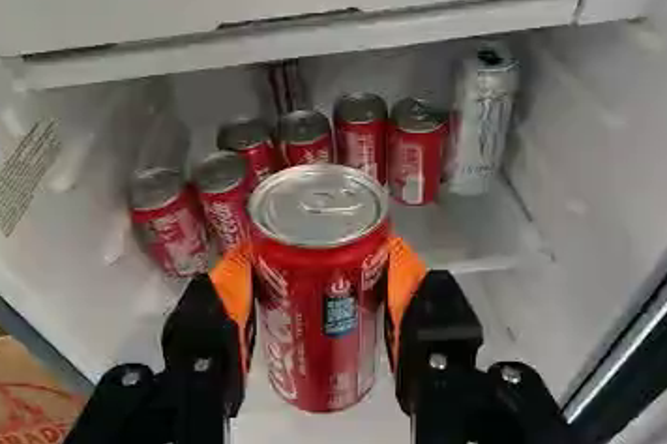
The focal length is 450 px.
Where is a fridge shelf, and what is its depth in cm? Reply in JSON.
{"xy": [467, 223], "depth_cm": 47.7}
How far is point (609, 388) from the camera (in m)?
0.36
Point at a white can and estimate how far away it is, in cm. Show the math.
Pixel: (482, 122)
Endpoints: (454, 115), (509, 123)
Span in pixels = √((509 - 454)² + (123 - 115)²) = 56 px
Physical span ≈ 5.1 cm
Depth = focal length · physical span / span in pixels = 450 · 5.1 / 56 = 41.0 cm
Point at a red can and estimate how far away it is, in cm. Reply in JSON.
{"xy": [319, 341], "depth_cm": 17.9}
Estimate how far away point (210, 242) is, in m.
0.44
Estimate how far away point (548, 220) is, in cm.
42.5
